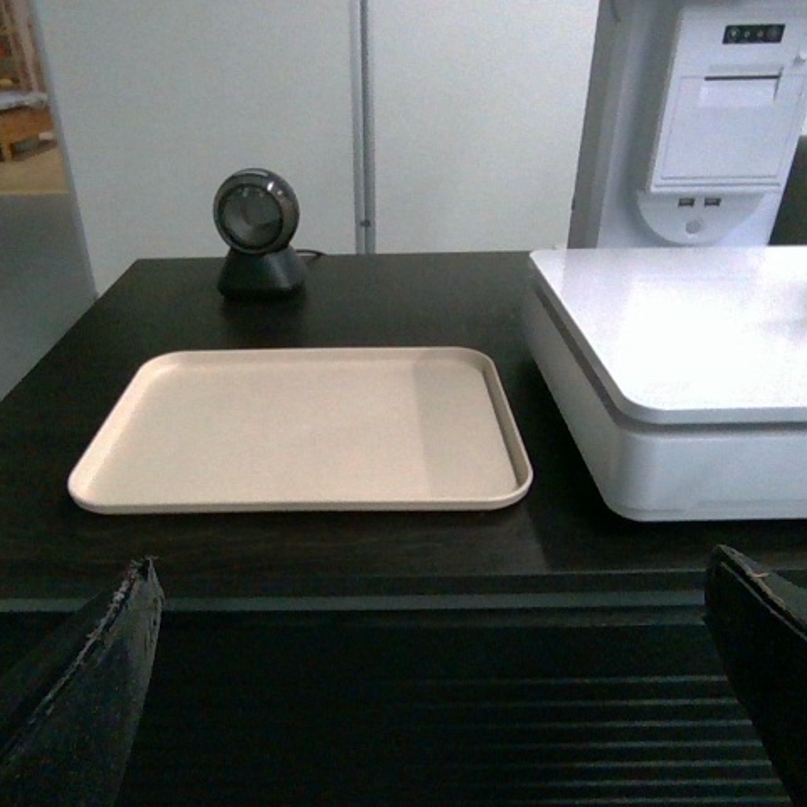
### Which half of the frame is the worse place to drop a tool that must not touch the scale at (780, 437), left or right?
Right.

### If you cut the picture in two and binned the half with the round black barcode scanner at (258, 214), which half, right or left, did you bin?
Left.

